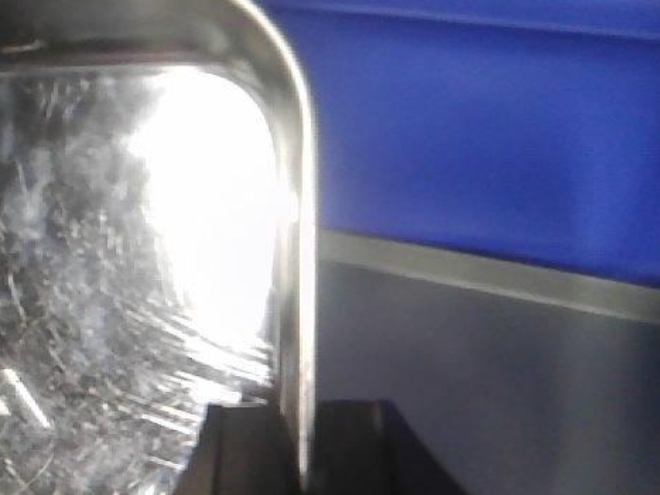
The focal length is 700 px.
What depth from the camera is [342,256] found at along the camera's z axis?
0.396 m

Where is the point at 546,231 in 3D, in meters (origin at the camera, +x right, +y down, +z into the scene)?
(0.108, -0.008, 0.359)

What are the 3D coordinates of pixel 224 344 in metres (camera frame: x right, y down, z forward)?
(-0.023, 0.021, 0.151)

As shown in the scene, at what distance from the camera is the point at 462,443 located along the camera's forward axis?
334 mm

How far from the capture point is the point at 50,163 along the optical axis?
0.505 ft

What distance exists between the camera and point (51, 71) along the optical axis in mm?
154

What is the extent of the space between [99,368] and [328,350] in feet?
0.684

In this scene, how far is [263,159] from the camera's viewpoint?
152 millimetres

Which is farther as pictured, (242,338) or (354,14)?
(354,14)

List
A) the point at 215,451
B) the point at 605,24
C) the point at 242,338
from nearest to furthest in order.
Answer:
the point at 215,451 < the point at 242,338 < the point at 605,24

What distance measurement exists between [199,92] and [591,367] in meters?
0.268

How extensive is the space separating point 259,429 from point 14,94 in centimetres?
10.0

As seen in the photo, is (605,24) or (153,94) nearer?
(153,94)

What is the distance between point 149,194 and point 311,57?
0.506ft

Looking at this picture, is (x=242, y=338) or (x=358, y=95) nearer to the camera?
(x=242, y=338)

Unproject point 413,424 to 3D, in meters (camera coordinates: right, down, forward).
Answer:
(0.040, 0.087, 0.342)

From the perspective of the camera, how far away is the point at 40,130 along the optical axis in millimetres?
154

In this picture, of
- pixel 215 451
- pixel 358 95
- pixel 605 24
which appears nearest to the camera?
pixel 215 451

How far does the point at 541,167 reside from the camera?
32.5cm

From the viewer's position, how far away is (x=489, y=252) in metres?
0.380

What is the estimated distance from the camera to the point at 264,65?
0.153 meters

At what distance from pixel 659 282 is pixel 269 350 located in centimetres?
29.0

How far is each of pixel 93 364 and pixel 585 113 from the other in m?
0.228
